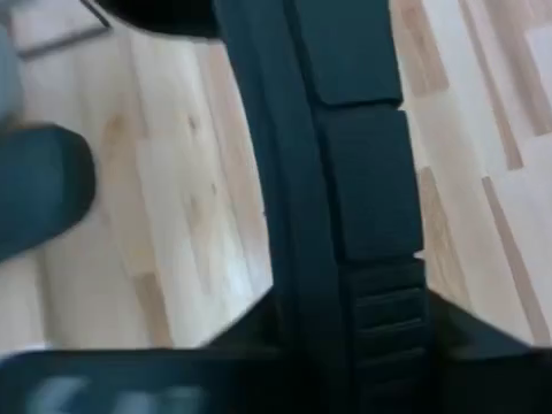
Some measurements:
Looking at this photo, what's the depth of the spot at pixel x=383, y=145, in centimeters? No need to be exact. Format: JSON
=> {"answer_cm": 6}
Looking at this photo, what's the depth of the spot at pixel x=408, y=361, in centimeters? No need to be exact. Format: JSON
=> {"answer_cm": 6}
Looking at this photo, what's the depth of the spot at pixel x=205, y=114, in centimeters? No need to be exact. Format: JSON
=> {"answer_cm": 43}
